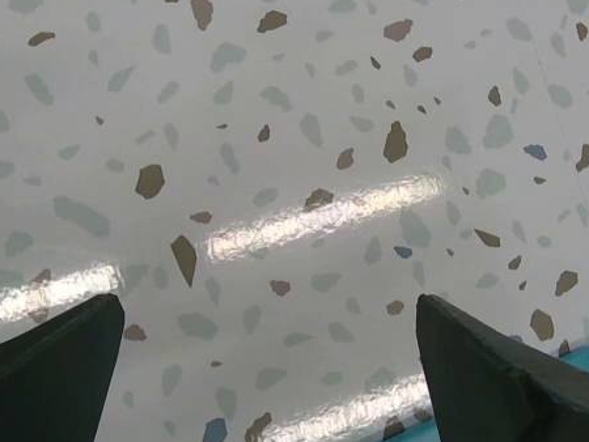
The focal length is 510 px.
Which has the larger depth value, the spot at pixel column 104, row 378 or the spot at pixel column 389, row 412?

The more distant is the spot at pixel column 389, row 412.

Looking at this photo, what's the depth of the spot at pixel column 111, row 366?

I'd say 0.139 m.

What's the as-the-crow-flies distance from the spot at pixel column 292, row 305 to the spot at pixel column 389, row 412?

It comes to 0.079 m.

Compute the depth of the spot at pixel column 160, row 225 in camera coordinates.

Approximately 0.267 m.

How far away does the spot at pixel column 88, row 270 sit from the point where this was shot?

The spot at pixel column 88, row 270 sits about 0.258 m away.

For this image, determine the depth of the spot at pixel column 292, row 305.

I'd estimate 0.274 m.

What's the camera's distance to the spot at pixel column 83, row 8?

Close to 0.274 m.

